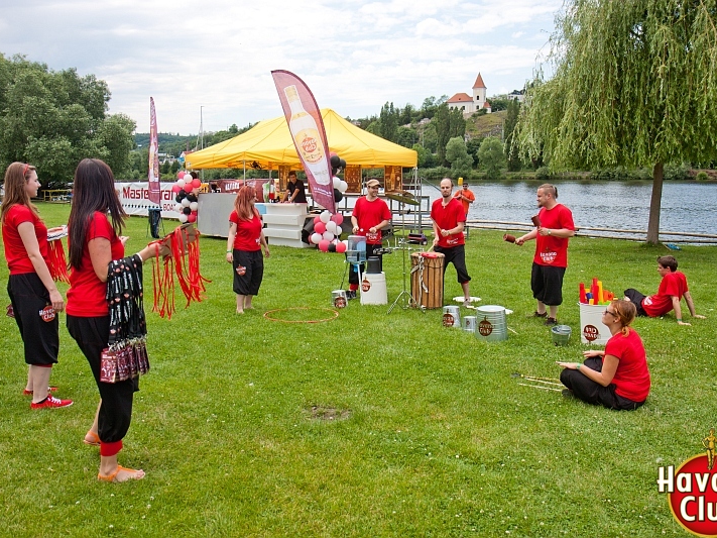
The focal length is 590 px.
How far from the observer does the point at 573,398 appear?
519cm

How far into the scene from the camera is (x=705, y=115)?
1301 centimetres

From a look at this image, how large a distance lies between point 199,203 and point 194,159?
132cm

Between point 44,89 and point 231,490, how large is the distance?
42.0 meters

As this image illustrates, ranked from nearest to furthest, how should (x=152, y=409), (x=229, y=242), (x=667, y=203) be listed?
(x=152, y=409)
(x=229, y=242)
(x=667, y=203)

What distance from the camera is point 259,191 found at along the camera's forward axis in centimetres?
1762

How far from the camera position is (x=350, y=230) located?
59.1 ft

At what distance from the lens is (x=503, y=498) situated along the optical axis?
3.64m

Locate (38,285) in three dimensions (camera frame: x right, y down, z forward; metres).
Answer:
(-2.61, 0.13, 4.86)

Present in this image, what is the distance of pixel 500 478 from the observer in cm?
385

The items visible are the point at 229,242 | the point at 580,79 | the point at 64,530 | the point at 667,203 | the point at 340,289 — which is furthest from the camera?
the point at 667,203

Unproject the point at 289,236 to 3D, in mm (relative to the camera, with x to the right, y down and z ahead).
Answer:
(-1828, -860, 15791)

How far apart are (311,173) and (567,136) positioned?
6558 mm

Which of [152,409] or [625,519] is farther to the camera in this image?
[152,409]

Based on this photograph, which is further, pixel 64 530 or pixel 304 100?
pixel 304 100

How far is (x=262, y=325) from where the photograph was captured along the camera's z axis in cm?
771

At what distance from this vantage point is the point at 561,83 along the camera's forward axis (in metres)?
15.2

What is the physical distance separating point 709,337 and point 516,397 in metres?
3.34

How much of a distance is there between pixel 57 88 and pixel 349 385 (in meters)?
42.9

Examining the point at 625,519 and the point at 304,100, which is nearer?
the point at 625,519

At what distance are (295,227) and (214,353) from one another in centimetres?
948

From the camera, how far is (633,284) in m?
10.6

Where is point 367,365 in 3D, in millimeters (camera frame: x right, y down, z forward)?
(93, 990, 6054)
